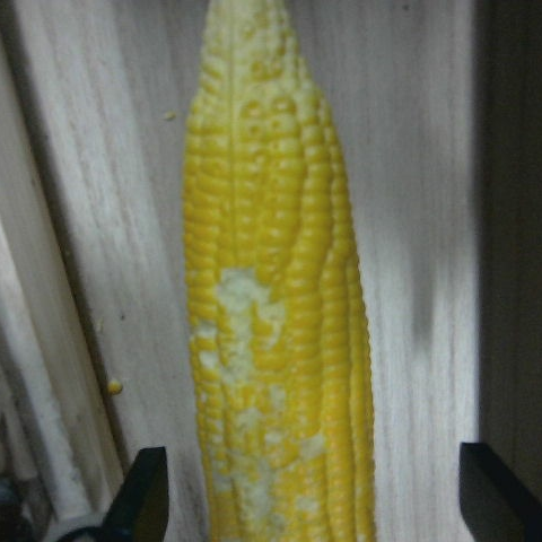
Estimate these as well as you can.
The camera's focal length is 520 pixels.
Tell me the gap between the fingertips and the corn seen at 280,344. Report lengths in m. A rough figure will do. 0.06
